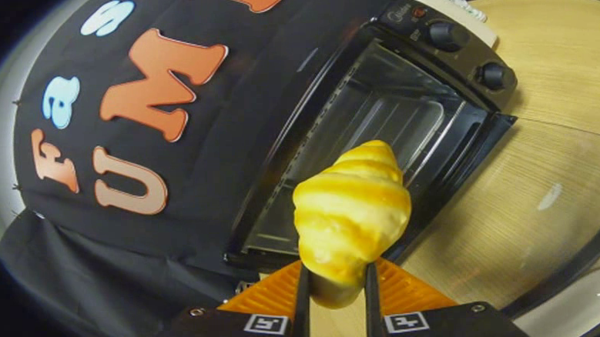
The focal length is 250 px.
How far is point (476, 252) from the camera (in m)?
0.203
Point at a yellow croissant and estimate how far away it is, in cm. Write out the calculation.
Pixel: (352, 201)
Edges: (298, 240), (410, 208)
Apparent span = sqrt((410 - 298)^2 + (240 - 208)^2) = 116 px
Real span ≈ 6.1 cm
Distance from the camera = focal length * real span / apparent span = 250 * 6.1 / 116 = 13.1 cm
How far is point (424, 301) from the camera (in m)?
0.086
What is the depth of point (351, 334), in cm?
28.6
